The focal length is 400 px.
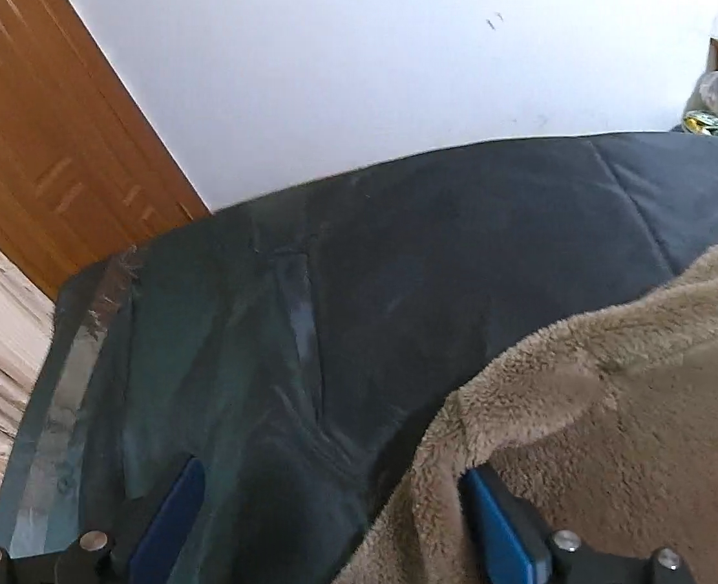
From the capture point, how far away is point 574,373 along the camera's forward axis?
0.114 metres

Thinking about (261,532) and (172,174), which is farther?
(172,174)

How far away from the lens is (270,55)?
46.24 inches

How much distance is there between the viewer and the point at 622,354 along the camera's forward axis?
0.372ft

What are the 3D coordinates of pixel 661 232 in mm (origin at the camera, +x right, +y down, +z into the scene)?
(159, -38, 167)

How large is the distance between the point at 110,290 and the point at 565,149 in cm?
33.1

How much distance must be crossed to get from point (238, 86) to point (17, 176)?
2.638 feet

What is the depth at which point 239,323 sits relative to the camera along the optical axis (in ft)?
0.636

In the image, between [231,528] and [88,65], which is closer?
[231,528]

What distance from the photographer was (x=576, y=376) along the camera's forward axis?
11.3 cm

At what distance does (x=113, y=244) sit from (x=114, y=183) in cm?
22.0

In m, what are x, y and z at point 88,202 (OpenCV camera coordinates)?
(-0.819, -0.308, 1.017)

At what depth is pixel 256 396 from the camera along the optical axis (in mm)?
161

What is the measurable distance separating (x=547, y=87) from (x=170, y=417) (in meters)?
1.422

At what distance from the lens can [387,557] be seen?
0.090 meters

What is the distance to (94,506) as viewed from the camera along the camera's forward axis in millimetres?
140

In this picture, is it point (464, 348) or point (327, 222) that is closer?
point (464, 348)

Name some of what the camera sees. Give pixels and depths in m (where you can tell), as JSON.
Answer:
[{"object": "tan fleece garment", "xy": [647, 430], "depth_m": 0.097}, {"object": "wooden door", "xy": [0, 94]}, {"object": "dark blue-green bed cover", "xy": [401, 249], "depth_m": 0.201}]
